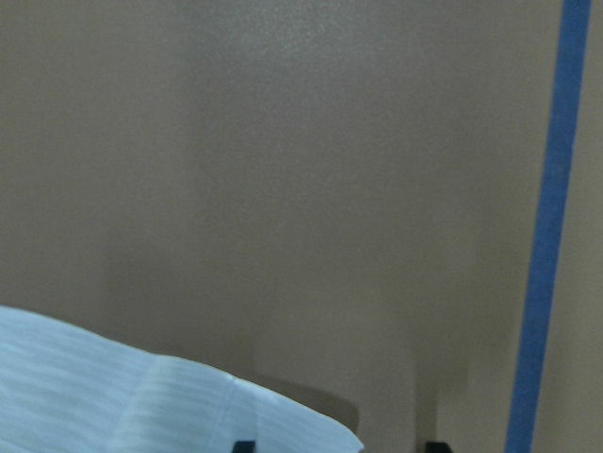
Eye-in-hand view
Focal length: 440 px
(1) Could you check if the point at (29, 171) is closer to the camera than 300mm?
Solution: Yes.
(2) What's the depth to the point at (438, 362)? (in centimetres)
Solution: Roughly 15.7cm.
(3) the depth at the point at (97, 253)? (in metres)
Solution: Roughly 0.148m.
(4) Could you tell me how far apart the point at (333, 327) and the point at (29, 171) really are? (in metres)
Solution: Roughly 0.115m.
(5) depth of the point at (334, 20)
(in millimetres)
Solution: Roughly 147mm.
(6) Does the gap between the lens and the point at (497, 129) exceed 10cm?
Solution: Yes.
